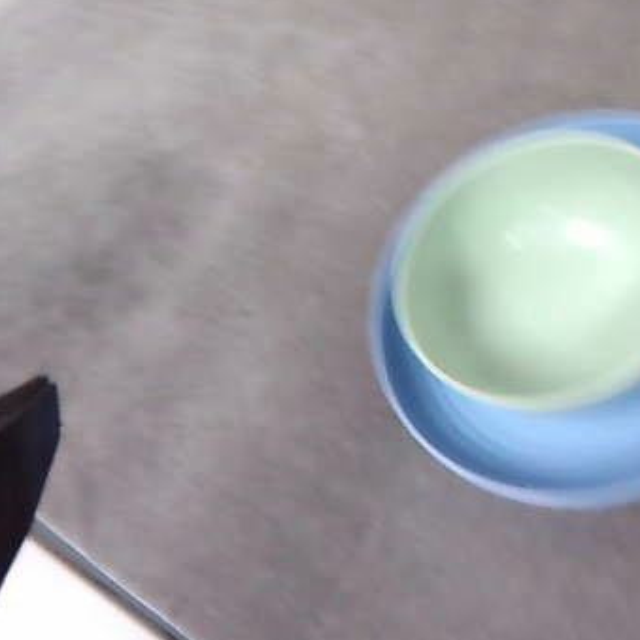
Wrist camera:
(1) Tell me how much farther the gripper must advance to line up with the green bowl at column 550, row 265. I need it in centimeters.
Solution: 28.4
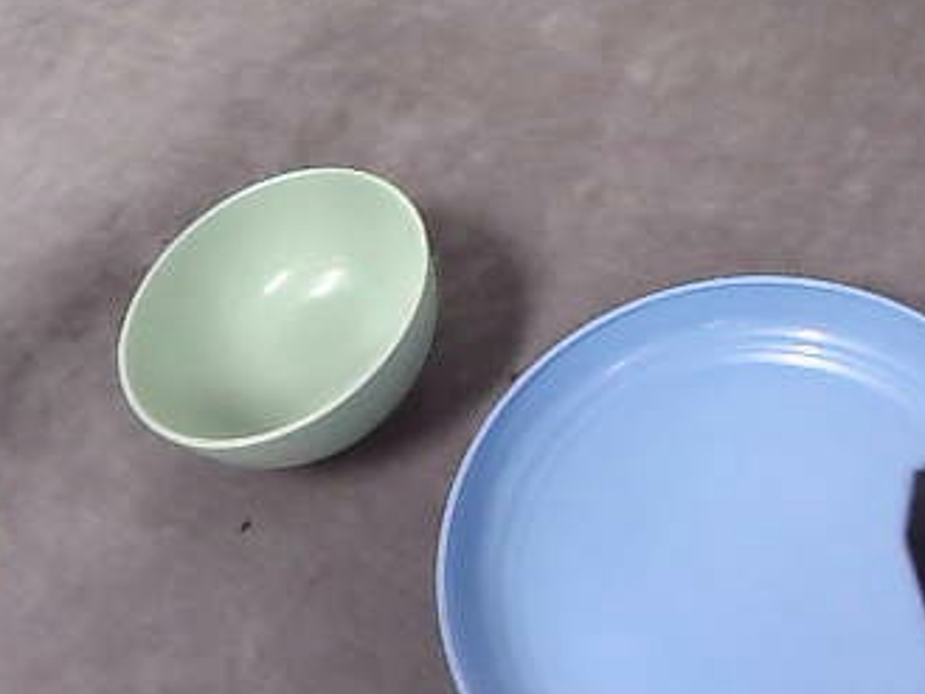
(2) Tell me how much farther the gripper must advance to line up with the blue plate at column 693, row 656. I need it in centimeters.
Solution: 22.0
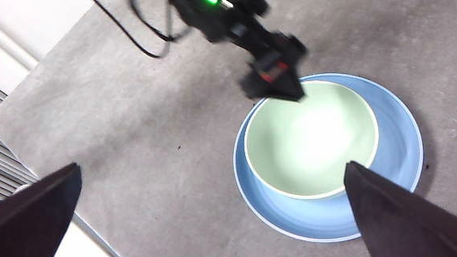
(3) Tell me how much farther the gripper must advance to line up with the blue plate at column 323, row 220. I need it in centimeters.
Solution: 18.9
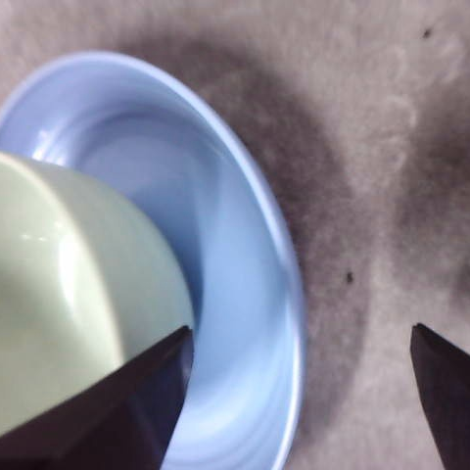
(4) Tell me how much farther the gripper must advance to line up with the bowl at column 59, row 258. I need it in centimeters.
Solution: 8.5
